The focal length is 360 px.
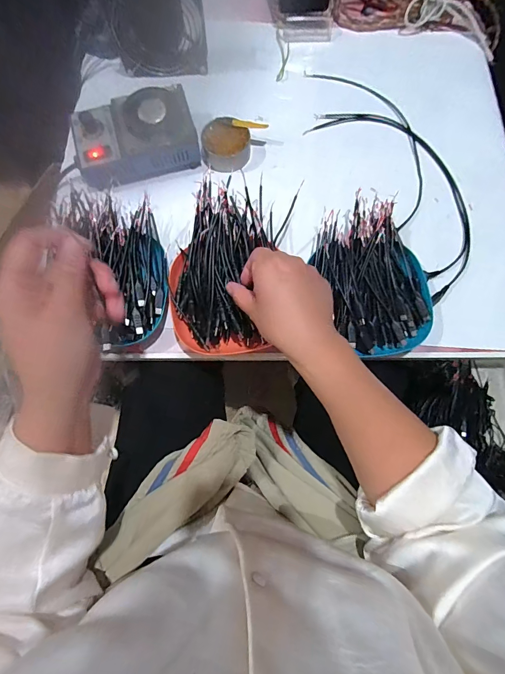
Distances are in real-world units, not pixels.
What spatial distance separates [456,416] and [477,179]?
1.365 feet

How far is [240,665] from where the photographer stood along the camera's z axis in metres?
0.20

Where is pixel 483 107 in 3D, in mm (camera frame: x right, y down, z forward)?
(326, -323, 507)

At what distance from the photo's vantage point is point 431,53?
535 millimetres

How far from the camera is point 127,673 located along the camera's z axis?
20.1 centimetres

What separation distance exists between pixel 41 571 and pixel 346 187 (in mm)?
511

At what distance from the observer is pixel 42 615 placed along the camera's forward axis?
10.86 inches

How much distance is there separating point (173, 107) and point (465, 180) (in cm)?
38.8

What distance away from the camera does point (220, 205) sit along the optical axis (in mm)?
400

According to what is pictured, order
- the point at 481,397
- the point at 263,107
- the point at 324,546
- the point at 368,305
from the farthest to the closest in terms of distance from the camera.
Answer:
the point at 481,397 → the point at 263,107 → the point at 368,305 → the point at 324,546

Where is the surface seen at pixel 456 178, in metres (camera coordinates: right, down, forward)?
(0.271, -0.210, 0.478)

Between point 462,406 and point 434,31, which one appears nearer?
point 434,31

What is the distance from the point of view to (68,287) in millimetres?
258

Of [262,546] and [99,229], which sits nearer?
[262,546]

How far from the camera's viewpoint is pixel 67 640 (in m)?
0.21

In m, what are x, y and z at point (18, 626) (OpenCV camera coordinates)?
(-0.167, 0.207, 0.256)

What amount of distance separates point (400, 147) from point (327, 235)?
7.26 inches

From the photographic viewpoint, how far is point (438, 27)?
21.41 inches

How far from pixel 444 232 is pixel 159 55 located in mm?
454

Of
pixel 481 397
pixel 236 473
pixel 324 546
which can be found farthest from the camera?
pixel 481 397

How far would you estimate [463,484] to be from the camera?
292mm

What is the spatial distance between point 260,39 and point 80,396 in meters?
0.57
